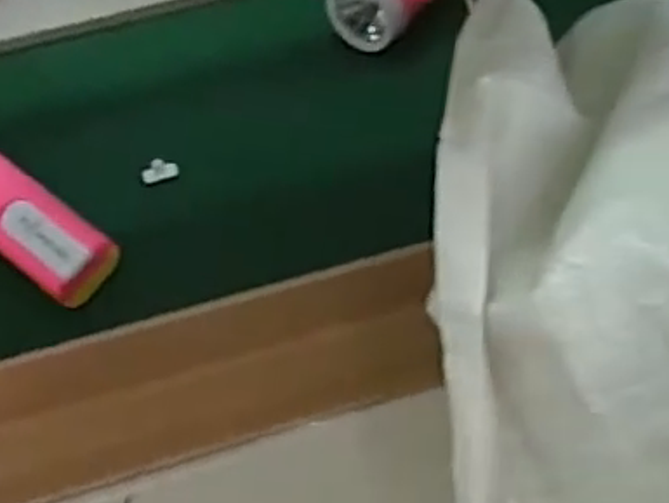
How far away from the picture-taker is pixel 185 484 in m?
0.469

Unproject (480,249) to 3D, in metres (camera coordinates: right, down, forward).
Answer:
(0.049, -0.001, 0.344)

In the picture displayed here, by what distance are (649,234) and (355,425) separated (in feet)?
0.637

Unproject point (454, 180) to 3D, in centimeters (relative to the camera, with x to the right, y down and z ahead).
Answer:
(4.1, -2.5, 35.1)

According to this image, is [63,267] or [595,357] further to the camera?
[63,267]

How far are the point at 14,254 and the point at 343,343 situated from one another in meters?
0.182

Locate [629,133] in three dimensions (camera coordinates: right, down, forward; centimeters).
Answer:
(10.3, -4.1, 35.8)

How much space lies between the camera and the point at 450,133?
1.176 ft

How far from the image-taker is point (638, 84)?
0.374m

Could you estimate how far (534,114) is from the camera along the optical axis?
37.9 cm

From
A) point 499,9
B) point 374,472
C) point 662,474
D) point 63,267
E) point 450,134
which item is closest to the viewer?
point 662,474

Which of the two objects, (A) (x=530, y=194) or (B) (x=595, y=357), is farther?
(A) (x=530, y=194)

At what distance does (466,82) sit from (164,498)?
0.233 metres

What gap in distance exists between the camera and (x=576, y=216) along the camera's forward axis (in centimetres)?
35.0

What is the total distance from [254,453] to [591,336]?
19.9 cm

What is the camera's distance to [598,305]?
0.334m

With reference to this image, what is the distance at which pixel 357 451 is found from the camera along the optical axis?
0.477 meters

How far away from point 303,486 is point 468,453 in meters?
0.149

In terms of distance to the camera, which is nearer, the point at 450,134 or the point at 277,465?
the point at 450,134

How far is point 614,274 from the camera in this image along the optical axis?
13.14 inches

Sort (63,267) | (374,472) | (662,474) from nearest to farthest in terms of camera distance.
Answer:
(662,474)
(374,472)
(63,267)

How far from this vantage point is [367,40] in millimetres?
667

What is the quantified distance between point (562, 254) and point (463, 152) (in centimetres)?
4.9
